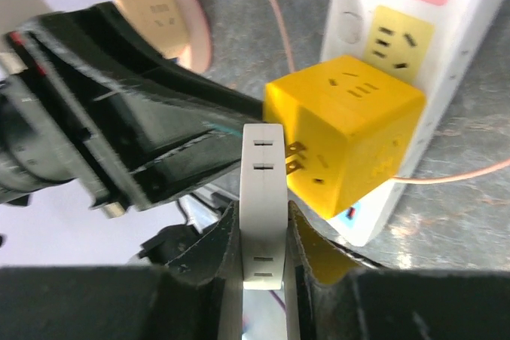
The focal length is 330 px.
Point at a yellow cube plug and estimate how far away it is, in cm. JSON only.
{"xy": [346, 109], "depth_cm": 14.7}
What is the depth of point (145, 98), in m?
0.15
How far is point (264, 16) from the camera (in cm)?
28.3
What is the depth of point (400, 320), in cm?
3.1
